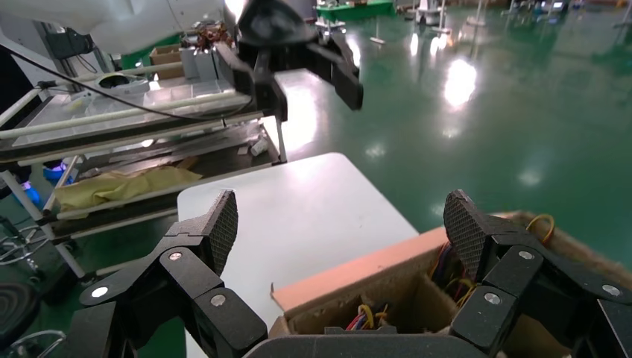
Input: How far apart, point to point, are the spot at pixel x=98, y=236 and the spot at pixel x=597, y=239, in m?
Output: 2.8
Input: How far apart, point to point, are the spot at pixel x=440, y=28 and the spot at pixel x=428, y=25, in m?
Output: 0.4
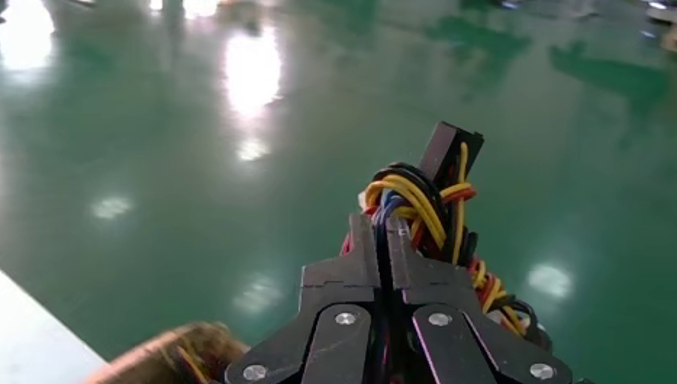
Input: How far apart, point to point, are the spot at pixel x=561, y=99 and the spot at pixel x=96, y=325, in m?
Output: 3.3
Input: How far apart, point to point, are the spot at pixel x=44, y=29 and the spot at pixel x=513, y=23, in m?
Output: 3.9
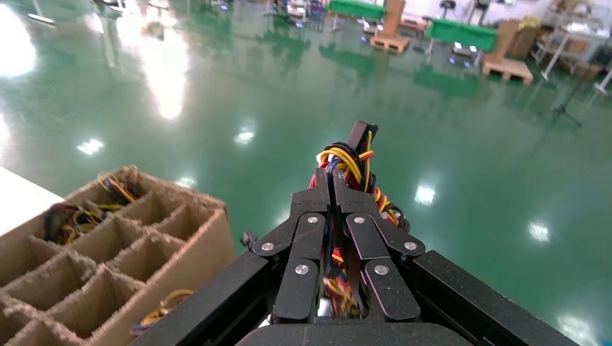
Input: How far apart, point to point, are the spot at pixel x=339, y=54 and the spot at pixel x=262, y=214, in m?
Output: 3.8
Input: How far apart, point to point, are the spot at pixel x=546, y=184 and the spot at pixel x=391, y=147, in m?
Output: 1.4
